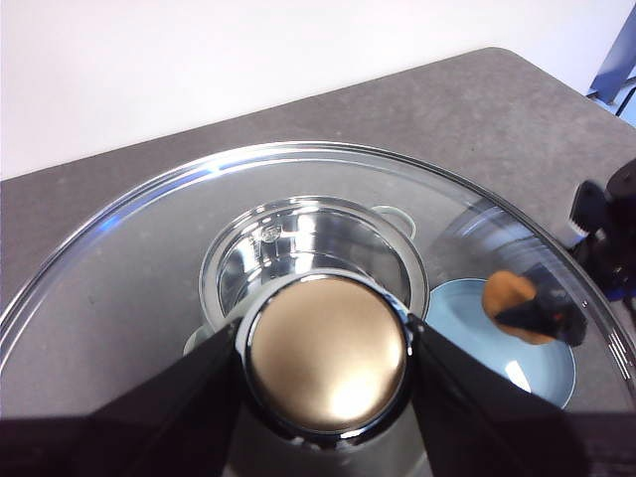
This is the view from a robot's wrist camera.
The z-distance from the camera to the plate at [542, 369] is 55.4 centimetres.
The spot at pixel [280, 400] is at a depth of 9.7 centimetres.
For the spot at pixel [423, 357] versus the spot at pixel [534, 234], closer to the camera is the spot at pixel [423, 357].
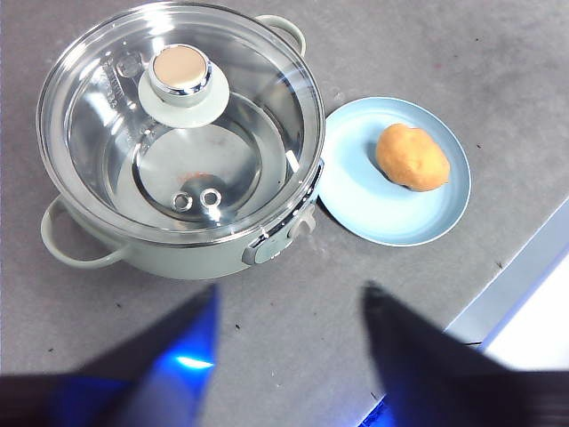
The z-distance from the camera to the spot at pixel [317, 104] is 37.6 centimetres.
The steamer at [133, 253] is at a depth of 33.7 centimetres.
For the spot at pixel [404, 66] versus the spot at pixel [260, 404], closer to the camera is the spot at pixel [260, 404].
